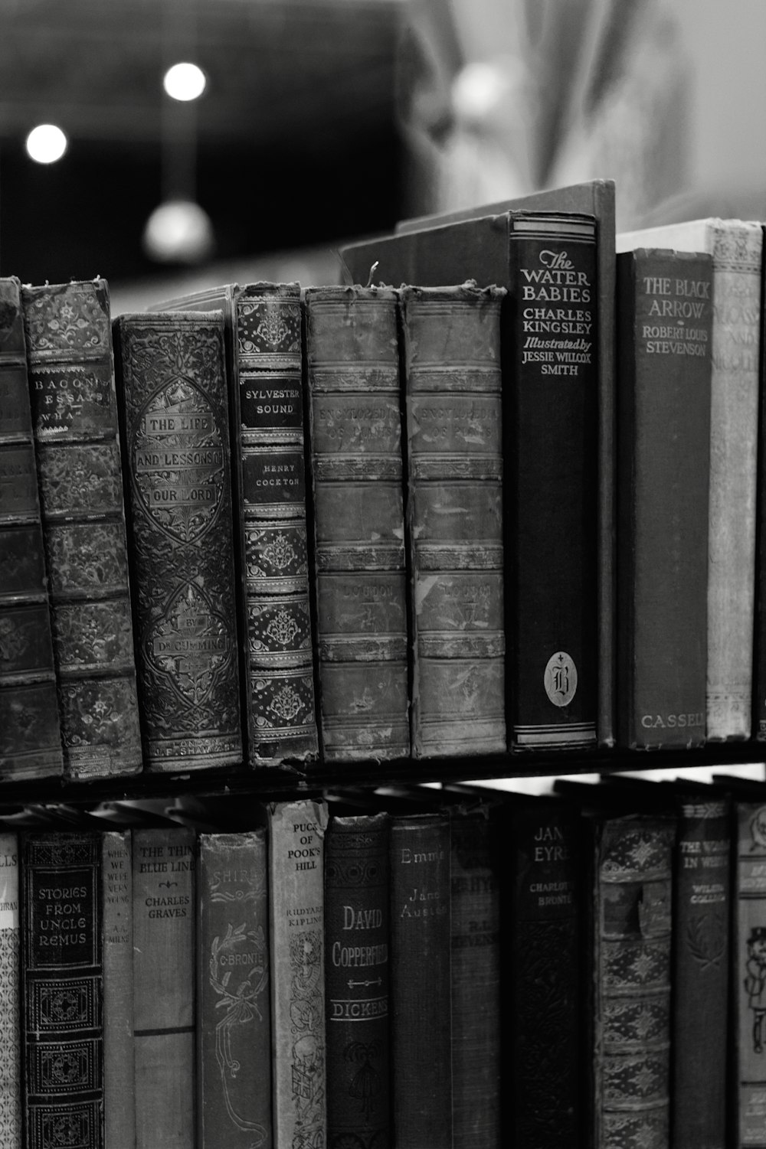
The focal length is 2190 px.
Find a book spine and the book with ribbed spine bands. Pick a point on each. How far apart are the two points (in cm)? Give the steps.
Book spine: at (551, 479), depth ≈ 93.9 cm
Book with ribbed spine bands: at (84, 524), depth ≈ 87.8 cm
Offset in the image plane ≈ 19.3 cm
Depth offset = 93.9 - 87.8 = 6.1 cm
Total distance = √(offset in the image plane² + depth offset²) = √(19.3² + 6.1²) = 20.2 cm
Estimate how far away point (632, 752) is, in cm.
97.7
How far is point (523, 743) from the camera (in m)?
0.935
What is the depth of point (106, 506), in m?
0.880
